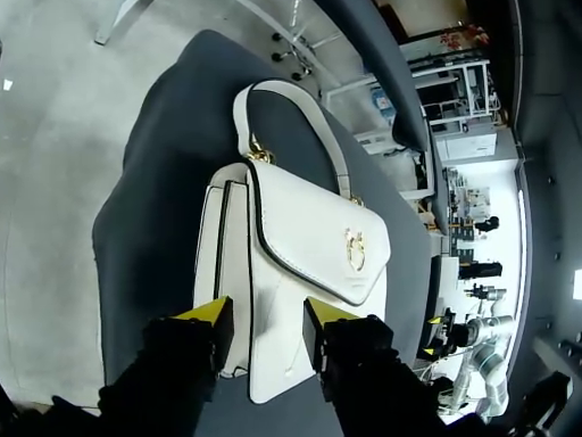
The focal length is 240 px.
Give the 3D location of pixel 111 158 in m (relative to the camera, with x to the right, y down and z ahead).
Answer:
(-0.625, -0.212, 0.658)

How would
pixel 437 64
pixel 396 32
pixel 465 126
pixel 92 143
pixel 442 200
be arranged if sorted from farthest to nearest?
pixel 465 126
pixel 396 32
pixel 437 64
pixel 442 200
pixel 92 143

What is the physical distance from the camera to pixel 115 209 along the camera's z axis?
125 mm

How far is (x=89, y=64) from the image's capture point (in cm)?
53.5

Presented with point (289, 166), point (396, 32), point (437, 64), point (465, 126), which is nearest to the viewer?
point (289, 166)

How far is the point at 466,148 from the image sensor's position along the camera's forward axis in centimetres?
406.3

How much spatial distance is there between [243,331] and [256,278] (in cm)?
2.7

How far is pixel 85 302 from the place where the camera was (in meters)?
0.551

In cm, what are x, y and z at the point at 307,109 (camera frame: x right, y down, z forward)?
(1.9, -11.3, 23.5)

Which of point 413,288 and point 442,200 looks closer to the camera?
point 413,288

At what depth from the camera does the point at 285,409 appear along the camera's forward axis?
20.8cm

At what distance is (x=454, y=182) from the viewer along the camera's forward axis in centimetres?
488.7

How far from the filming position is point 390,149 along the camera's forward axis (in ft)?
4.407

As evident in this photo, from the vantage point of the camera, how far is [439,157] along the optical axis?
82.09 inches

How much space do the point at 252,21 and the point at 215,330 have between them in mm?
1840

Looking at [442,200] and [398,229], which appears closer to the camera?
[398,229]

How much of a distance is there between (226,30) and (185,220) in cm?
148.6

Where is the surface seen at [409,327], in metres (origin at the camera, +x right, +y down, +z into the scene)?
(0.401, 0.356, 0.670)

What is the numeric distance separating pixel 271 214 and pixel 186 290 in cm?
7.9

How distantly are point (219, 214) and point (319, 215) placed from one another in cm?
6.1

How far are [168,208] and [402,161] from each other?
13.712 ft

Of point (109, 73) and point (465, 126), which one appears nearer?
point (109, 73)

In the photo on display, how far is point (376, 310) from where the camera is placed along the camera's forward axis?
0.226 metres
